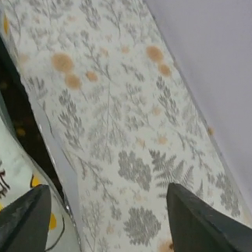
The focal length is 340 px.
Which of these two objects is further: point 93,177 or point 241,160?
point 241,160

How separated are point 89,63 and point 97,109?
9.4 centimetres

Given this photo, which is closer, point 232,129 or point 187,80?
point 232,129

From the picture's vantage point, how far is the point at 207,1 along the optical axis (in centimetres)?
64.0

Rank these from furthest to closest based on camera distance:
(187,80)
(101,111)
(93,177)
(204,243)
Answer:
1. (187,80)
2. (101,111)
3. (93,177)
4. (204,243)

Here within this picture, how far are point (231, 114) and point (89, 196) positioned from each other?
1.032 feet

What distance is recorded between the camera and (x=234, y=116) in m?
0.632

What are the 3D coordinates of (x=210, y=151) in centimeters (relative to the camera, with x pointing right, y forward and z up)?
(15.7, 63.8, -4.9)

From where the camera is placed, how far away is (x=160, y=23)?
0.747m

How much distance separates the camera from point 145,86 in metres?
0.644

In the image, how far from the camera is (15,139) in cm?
21.4

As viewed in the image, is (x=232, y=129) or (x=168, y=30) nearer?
(x=232, y=129)

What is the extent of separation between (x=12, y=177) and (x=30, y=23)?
448 millimetres

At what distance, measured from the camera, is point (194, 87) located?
2.285ft

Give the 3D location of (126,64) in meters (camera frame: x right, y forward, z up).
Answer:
(0.001, 0.649, 0.116)

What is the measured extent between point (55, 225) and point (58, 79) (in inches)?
15.63

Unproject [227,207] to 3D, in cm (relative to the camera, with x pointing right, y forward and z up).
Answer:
(17.9, 59.7, -14.6)

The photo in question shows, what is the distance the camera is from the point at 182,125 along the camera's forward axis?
63.8 cm

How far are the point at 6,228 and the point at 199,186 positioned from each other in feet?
1.733

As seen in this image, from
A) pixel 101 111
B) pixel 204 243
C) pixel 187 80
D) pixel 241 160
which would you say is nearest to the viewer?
pixel 204 243

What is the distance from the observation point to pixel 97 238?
1.532 feet

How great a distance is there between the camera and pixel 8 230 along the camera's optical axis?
89 millimetres

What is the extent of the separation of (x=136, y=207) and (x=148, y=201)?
0.025 metres
